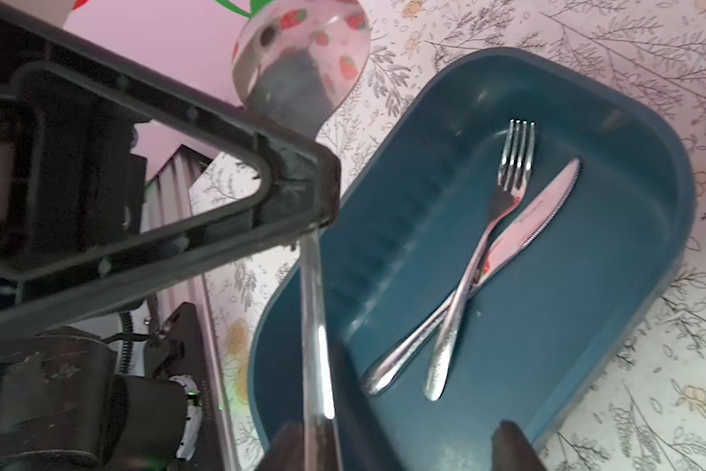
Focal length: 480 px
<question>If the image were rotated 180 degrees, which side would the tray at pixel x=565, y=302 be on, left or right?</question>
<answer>left</answer>
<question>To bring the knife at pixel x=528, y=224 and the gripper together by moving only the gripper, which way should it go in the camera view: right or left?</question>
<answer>right</answer>
